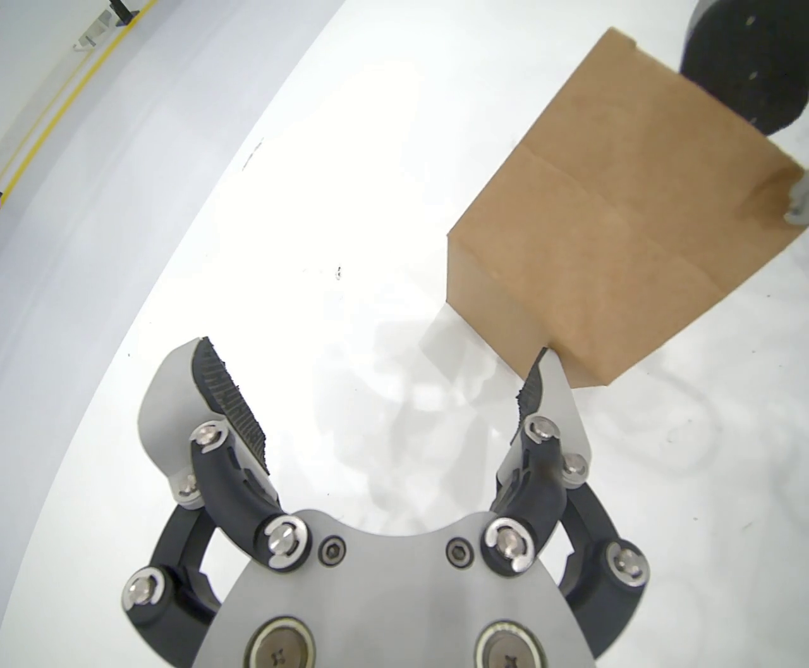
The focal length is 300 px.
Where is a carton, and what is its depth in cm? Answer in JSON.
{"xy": [620, 252], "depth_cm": 9.8}
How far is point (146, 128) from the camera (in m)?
1.329
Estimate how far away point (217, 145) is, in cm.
121.6
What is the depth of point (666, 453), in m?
0.159
